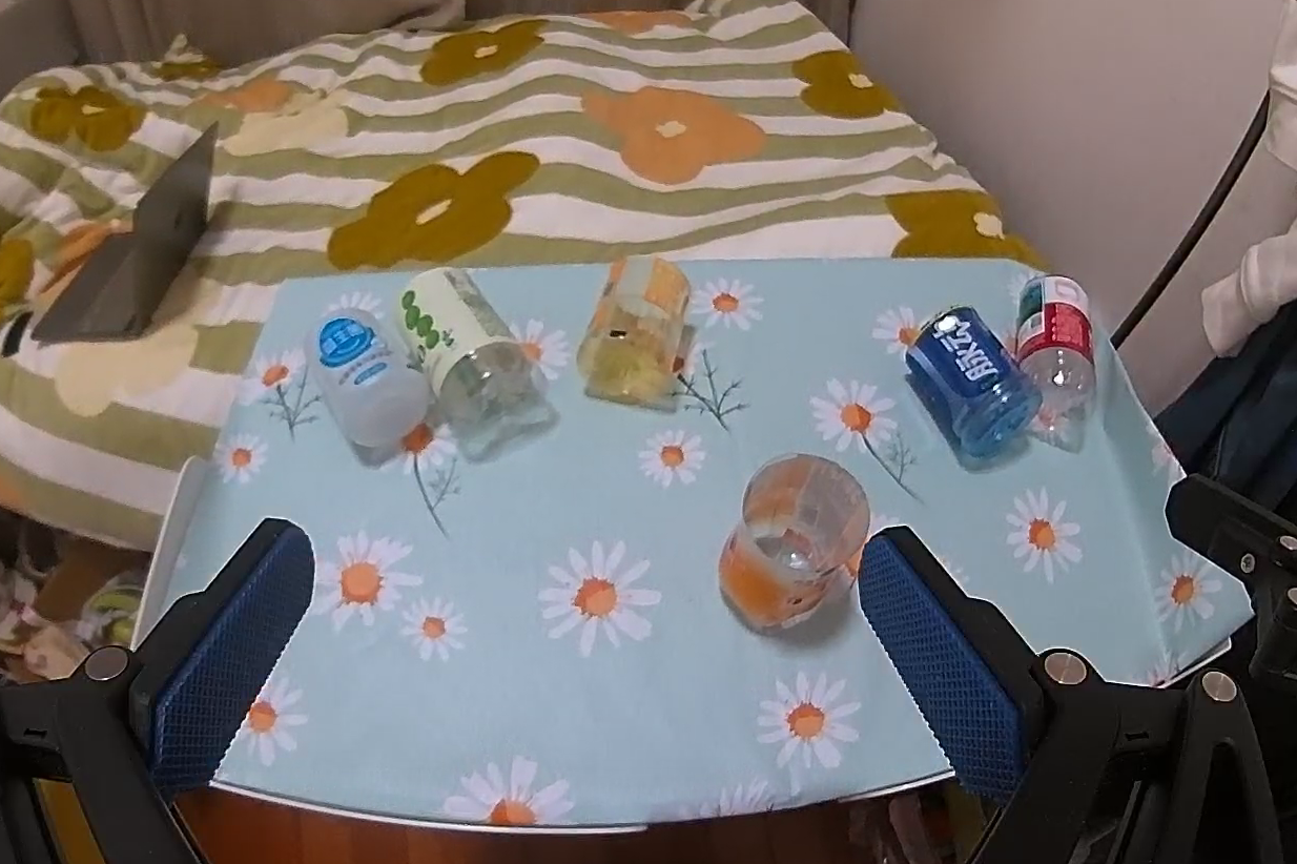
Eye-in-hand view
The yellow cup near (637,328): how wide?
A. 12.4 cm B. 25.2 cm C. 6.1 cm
C
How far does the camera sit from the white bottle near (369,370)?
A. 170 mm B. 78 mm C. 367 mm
C
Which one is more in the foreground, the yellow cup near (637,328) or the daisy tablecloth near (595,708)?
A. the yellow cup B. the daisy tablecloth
B
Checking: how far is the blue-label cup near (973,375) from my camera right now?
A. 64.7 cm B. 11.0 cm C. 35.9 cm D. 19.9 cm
C
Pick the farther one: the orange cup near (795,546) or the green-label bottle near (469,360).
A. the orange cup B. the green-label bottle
B
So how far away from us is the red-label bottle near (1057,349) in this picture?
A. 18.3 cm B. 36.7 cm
B
